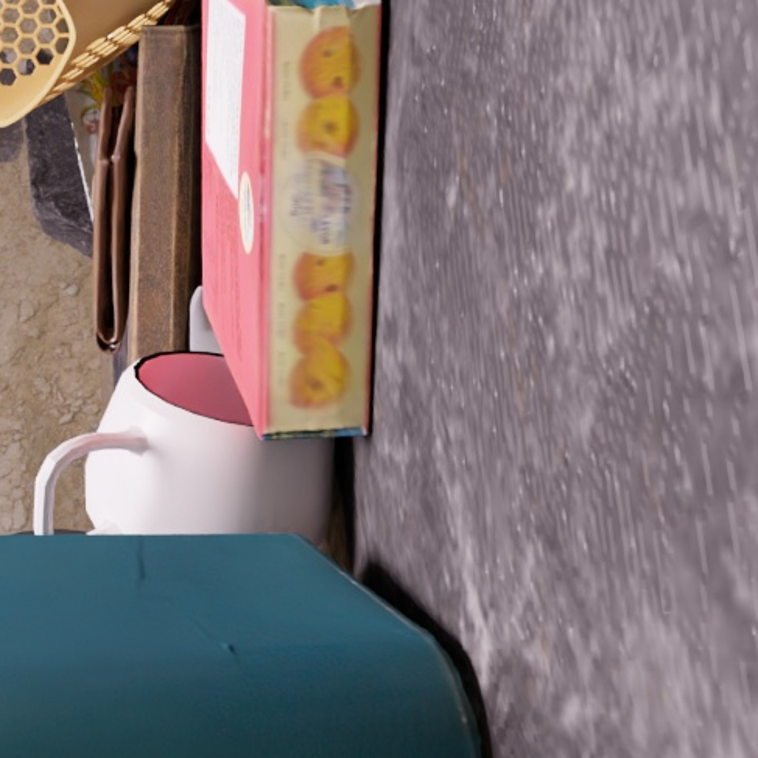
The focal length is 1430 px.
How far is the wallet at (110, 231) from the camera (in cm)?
78.9
